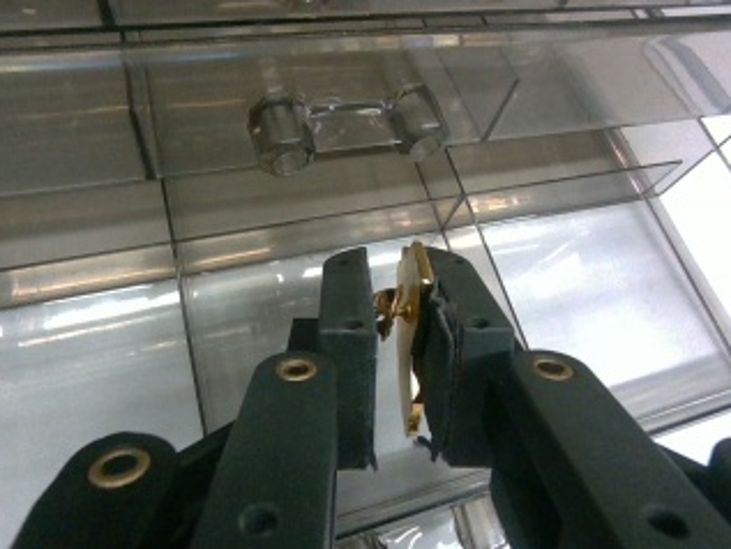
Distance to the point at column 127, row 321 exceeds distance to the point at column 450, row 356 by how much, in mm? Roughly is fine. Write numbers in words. forty-four millimetres
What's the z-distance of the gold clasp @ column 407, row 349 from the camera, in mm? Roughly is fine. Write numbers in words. ninety-seven millimetres
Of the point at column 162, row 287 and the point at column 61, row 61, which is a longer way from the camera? the point at column 162, row 287
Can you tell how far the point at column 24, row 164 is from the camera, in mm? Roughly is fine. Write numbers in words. eighty-one millimetres
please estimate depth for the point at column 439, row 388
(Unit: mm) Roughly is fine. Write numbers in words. eighty-three millimetres
